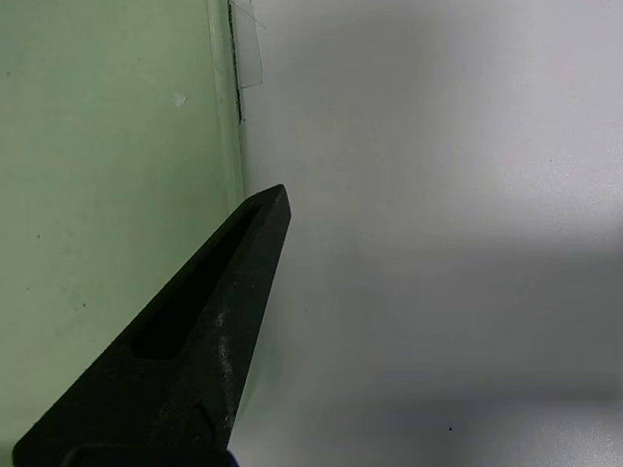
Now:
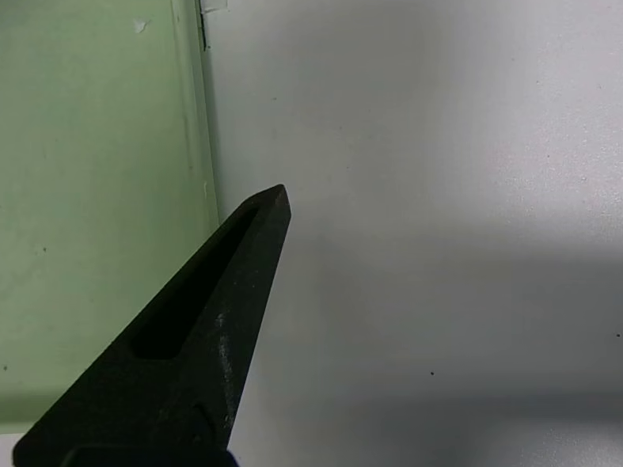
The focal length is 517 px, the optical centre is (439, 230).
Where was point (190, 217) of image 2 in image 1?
hidden
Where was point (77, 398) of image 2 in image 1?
on the gripper
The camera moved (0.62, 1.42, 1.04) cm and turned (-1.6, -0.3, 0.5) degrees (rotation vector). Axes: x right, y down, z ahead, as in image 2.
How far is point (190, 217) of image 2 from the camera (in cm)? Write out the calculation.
Same point in image 1: hidden, so can't triangulate
Depth by eye ~ 14.3 cm
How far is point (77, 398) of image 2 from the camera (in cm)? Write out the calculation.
Same point in image 1: it moves with the camera, so can't triangulate
Depth by eye ~ 6.8 cm
